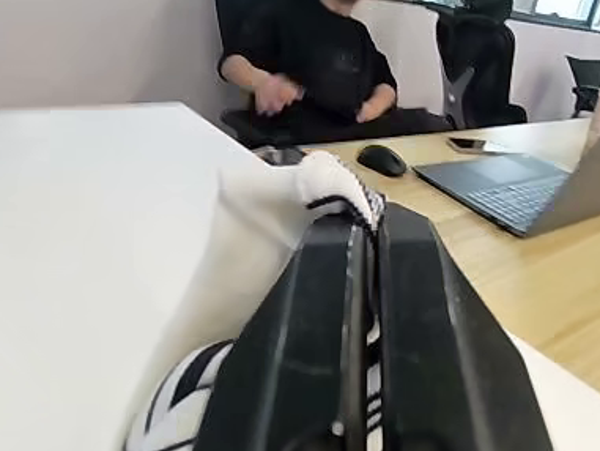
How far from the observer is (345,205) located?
0.306 feet

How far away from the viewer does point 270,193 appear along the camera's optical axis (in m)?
0.10

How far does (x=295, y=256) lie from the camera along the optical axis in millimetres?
76

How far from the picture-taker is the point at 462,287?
0.07 meters

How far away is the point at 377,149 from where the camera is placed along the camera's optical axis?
0.83 metres

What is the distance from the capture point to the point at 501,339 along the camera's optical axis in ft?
0.21

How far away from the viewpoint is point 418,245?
7.5 cm

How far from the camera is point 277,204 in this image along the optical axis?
0.332 feet

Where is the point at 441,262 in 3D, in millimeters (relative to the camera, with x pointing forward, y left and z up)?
(71, -22, -6)

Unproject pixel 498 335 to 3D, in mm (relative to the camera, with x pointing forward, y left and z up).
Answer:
(64, -27, -15)

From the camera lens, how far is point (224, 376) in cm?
6.6
